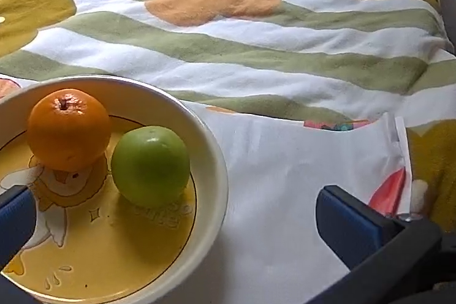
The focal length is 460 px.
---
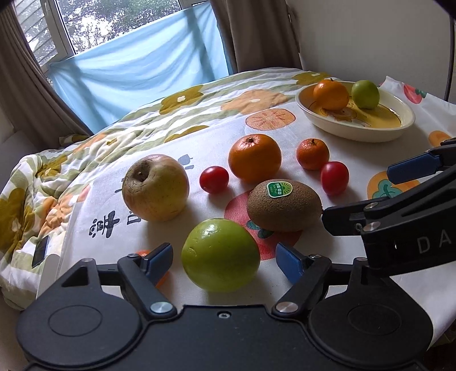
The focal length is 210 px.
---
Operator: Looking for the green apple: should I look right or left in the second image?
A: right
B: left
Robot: A
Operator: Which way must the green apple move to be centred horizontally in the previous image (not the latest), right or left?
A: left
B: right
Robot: B
